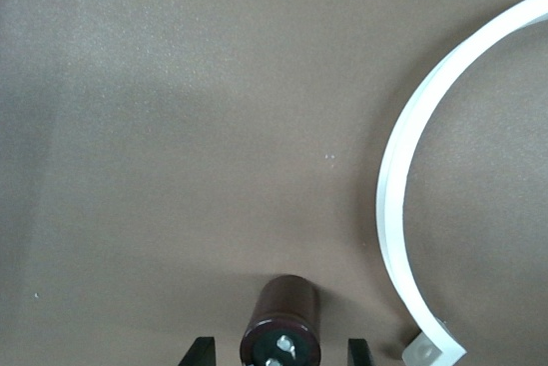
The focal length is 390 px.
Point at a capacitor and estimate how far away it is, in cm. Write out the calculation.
Pixel: (279, 351)
Edges: (246, 332), (318, 332)
Span in pixels = 318 − 246 = 72 px
Real span ≈ 2.7 cm
Depth = focal length × real span ÷ span in pixels = 390 × 2.7 ÷ 72 = 14.6 cm
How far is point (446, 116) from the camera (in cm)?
16.4
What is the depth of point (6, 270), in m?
0.190
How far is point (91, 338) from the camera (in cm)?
19.6
